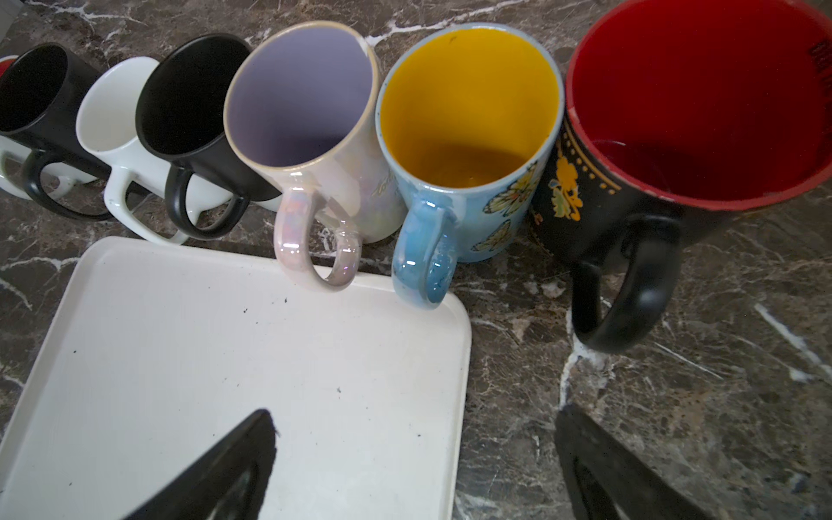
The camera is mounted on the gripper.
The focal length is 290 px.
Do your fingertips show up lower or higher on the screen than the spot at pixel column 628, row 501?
higher
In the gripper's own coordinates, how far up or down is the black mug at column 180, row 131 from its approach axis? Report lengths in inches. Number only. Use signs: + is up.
2.7
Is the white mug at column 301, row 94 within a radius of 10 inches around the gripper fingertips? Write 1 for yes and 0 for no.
1
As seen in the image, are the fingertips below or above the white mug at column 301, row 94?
below
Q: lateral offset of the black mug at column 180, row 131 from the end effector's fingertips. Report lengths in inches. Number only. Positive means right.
-6.6
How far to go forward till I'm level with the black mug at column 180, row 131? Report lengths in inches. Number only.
6.5
